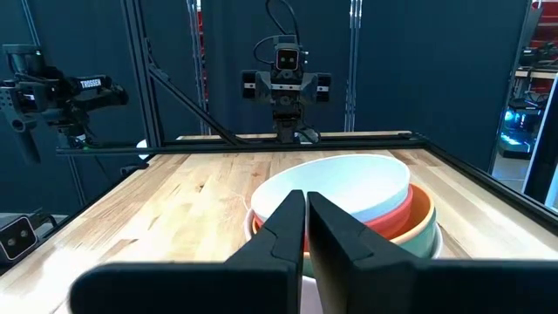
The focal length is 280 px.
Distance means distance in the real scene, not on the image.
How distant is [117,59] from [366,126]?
150.6cm

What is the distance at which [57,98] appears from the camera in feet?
2.200

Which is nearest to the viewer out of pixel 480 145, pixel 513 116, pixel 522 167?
pixel 480 145

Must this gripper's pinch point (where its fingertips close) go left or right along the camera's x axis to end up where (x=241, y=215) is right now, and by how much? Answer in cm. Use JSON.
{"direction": "left", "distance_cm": 7.2}

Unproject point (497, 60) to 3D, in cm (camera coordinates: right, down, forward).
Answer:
(117.7, -52.6, 150.9)

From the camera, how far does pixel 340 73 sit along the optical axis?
1.629 metres

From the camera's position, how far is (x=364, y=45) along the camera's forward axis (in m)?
1.568

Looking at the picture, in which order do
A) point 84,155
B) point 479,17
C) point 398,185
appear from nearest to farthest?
point 398,185
point 84,155
point 479,17

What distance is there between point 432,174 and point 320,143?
11.05 inches

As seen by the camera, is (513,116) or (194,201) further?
(513,116)

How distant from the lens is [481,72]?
5.032 feet

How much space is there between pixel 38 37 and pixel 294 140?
70.50 inches

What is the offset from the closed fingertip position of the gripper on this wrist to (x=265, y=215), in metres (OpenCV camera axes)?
(-0.022, 0.028, 0.122)

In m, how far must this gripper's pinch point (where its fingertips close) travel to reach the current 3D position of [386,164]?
0.196

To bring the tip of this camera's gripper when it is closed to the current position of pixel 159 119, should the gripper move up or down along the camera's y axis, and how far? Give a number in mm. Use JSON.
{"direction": "up", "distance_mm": 126}

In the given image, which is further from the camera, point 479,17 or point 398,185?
point 479,17

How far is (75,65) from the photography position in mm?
1650

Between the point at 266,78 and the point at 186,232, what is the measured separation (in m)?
0.340

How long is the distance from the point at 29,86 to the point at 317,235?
77.9 centimetres

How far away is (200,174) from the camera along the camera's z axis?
2.091 ft

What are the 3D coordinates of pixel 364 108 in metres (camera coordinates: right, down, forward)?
(0.507, -0.293, 1.670)

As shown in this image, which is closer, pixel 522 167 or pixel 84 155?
pixel 84 155

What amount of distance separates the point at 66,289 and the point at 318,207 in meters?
0.372

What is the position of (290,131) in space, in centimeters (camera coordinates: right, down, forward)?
(3.1, -7.1, 75.0)

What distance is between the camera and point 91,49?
1612mm

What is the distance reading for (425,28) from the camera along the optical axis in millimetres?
1503

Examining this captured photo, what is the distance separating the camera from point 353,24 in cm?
154.4
